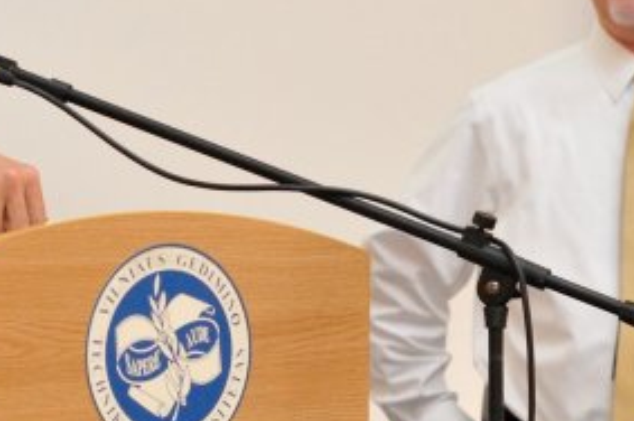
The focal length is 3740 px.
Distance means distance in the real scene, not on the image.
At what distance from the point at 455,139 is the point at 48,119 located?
4.41 feet

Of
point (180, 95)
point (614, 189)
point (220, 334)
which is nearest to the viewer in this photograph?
point (220, 334)

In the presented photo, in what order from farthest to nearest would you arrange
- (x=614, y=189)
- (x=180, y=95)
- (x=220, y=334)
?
(x=180, y=95), (x=614, y=189), (x=220, y=334)

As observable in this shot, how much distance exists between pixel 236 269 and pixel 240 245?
0.03 meters

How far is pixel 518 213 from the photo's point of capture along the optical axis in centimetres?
654

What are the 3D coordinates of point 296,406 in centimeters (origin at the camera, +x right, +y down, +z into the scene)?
(-2, 22, 414)

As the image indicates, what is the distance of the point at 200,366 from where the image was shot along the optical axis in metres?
3.97

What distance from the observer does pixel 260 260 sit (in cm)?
408

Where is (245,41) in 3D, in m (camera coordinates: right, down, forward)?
(-0.16, -0.37, 8.16)

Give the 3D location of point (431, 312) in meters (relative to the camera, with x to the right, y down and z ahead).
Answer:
(0.21, 0.18, 6.77)

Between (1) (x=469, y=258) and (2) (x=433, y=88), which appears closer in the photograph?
(1) (x=469, y=258)

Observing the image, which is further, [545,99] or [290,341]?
[545,99]

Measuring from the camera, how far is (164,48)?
802 cm

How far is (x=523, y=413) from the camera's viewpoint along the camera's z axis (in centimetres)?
630

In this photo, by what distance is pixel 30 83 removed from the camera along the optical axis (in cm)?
401

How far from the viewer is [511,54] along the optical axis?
8.57 metres

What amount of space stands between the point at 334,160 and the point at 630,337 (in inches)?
83.7

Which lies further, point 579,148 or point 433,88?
point 433,88

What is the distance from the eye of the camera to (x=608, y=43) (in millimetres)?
6654

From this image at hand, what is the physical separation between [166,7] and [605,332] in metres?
2.03

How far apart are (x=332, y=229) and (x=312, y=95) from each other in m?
0.31

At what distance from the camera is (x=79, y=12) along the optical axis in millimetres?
7889

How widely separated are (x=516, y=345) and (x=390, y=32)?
2168 millimetres
